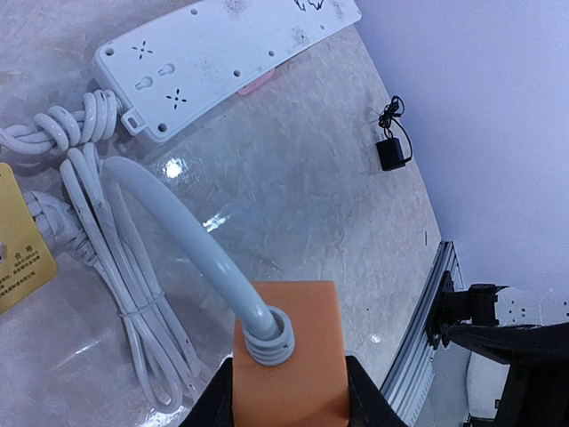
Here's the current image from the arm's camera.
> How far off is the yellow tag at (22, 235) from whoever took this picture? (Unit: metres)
0.104 m.
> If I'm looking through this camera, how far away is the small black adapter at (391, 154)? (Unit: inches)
19.6 in.
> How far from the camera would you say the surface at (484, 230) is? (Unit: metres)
0.659 m.
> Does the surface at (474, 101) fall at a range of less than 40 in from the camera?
Yes.
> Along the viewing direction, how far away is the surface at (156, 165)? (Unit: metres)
0.223 m.
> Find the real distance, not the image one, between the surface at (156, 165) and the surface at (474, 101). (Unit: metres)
0.640 m.
